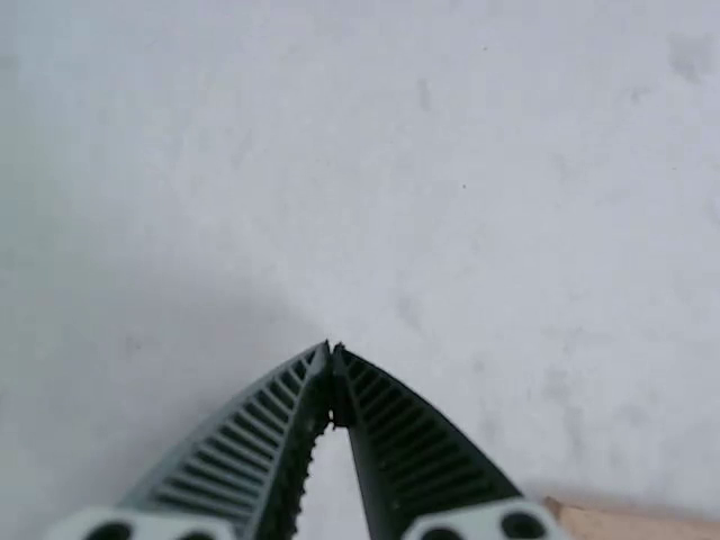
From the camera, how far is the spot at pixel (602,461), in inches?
About 6.0in.
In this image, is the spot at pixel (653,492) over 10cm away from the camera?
Yes.
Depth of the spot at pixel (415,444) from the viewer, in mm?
About 92mm.
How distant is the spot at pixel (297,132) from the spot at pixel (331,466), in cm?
About 9.6cm.
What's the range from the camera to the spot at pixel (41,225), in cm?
About 13.6cm.
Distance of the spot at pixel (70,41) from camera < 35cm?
Yes.
